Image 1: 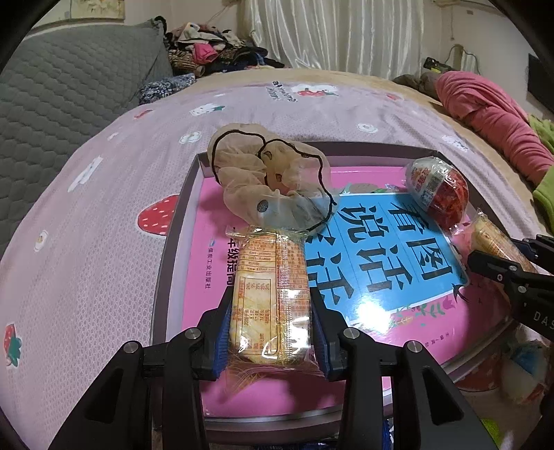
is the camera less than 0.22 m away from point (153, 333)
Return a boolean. True
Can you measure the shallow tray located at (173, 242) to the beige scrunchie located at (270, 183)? Around 0.083 m.
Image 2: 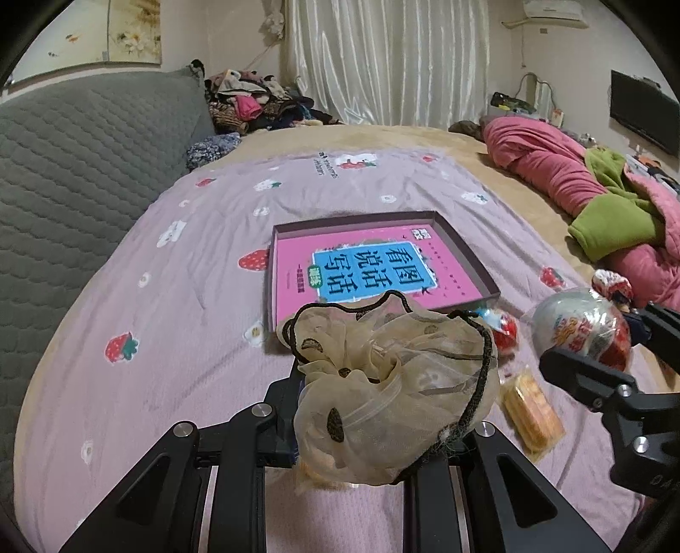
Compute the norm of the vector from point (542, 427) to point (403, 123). Around 2.778 m.
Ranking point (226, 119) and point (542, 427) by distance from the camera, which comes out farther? Point (226, 119).
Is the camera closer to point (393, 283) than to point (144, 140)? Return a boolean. True
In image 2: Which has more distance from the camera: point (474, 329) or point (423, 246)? Point (423, 246).
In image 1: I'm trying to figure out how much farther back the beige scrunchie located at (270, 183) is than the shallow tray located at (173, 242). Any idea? Around 0.026 m.
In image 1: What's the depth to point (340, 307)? Around 0.124 m.
